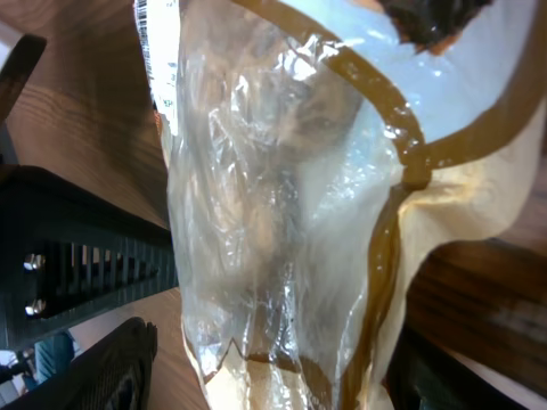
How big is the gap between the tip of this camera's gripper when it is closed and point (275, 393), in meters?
0.034

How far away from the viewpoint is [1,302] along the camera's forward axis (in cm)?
14.9

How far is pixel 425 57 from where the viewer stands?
0.073 m

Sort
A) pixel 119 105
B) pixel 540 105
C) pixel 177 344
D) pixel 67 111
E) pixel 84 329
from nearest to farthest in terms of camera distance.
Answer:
pixel 540 105 → pixel 119 105 → pixel 177 344 → pixel 67 111 → pixel 84 329

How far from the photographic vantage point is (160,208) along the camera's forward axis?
19.8 cm

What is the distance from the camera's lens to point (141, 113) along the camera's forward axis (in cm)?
18.2

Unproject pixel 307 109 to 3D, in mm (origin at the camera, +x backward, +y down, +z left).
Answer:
(-92, -24, -8)

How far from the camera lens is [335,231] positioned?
0.307 ft

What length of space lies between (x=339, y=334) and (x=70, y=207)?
11.9 centimetres

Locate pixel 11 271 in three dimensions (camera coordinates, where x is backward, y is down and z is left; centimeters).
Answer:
(-14.7, 2.7, 10.4)

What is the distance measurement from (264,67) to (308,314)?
0.068m

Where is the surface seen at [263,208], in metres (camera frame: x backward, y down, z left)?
(-0.108, 0.001, 0.003)

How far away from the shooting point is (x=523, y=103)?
0.067m

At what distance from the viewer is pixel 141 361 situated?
0.089 m

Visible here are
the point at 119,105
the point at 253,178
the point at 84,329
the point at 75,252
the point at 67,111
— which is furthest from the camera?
the point at 84,329

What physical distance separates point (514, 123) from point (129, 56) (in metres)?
0.165

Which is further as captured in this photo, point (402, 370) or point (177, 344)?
point (177, 344)

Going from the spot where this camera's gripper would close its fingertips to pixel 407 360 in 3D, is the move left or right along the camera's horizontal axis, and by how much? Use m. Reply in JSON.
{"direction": "right", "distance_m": 0.027}

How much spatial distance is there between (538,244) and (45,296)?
0.174 meters

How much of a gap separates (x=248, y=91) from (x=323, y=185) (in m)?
0.033

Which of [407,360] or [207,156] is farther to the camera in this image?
[207,156]

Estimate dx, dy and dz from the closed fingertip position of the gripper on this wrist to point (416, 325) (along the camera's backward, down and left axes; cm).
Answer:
(-0.6, -0.1, -3.9)

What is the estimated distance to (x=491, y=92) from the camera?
6.9cm

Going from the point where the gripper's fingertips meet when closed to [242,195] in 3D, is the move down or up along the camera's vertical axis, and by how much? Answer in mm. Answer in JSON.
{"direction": "up", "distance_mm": 37}

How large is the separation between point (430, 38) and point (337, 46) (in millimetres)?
20

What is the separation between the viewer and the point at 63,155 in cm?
30.7

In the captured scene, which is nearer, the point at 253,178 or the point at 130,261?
the point at 253,178
